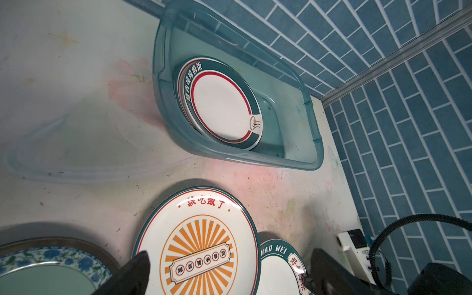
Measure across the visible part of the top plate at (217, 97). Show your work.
Physical span ≈ 19.6 cm
Edge pixels: (180, 68), (259, 139)
Span in the image = √((259 − 180)² + (139 − 68)²) = 106 px
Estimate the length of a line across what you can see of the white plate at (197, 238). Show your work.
Physical span ≈ 18.1 cm
Edge pixels: (136, 240), (257, 240)
Span in the image = 257 − 136 = 121 px
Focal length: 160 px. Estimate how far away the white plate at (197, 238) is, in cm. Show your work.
Distance from the camera = focal length × physical span / span in the image = 160 × 18.1 / 121 = 23.9 cm
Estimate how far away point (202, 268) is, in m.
0.236
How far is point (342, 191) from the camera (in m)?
0.577
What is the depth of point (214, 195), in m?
0.268
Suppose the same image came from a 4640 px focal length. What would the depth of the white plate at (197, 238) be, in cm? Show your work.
Distance from the camera = focal length × physical span / span in the image = 4640 × 18.1 / 121 = 694.1 cm
